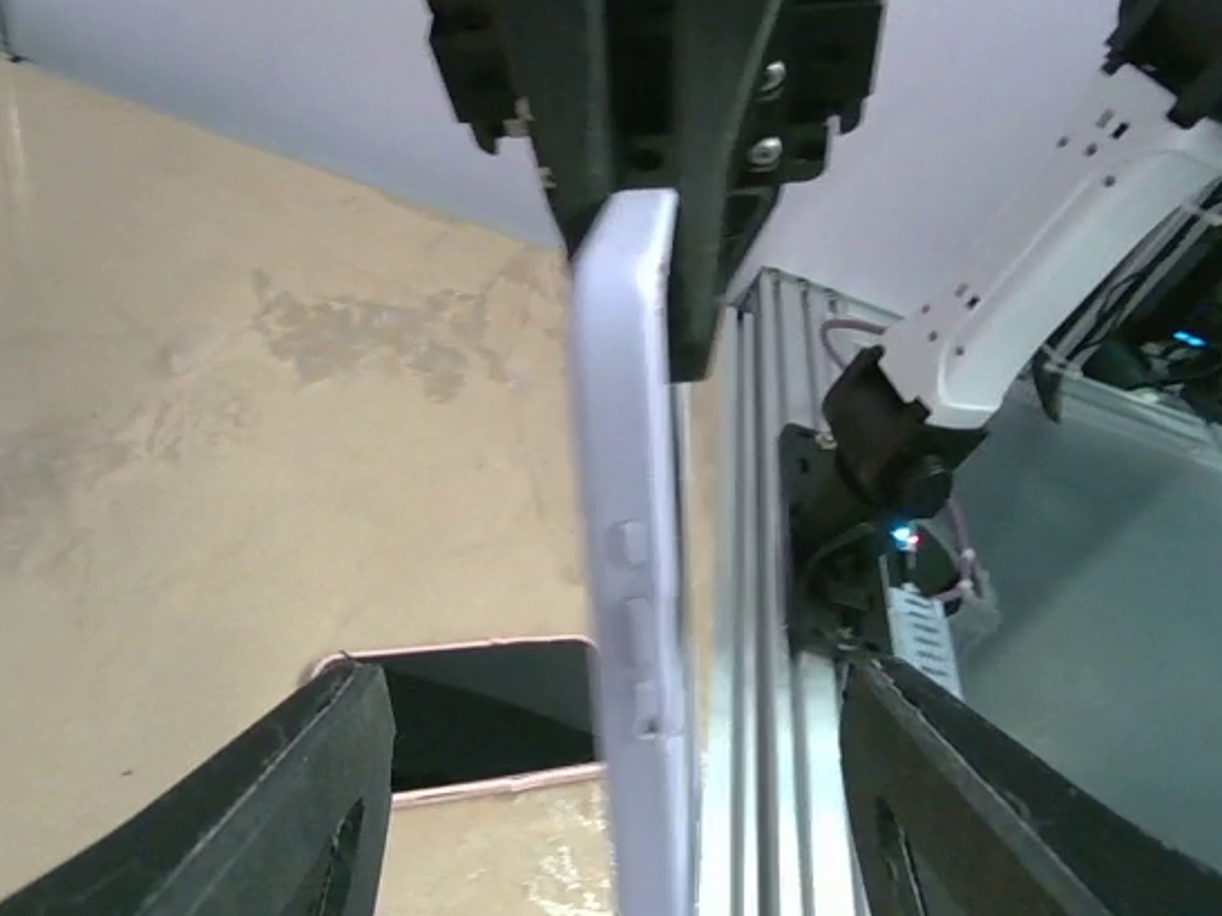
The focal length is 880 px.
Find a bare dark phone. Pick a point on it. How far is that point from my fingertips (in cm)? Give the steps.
Where the fingertips would meet: pixel (616, 711), depth ≈ 9.5 cm
Bare dark phone: pixel (494, 713), depth ≈ 43.6 cm
Ahead = object depth − fingertip depth = 43.6 − 9.5 = 34.1 cm
Right of the fingertips ≈ -5.6 cm
Down from the fingertips ≈ 12.2 cm
Total distance = √(ahead² + right² + down²) = √(34.1² + (-5.6)² + 12.2²) = 36.6 cm
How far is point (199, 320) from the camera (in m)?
0.569
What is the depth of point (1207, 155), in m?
0.381
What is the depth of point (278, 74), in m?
0.757
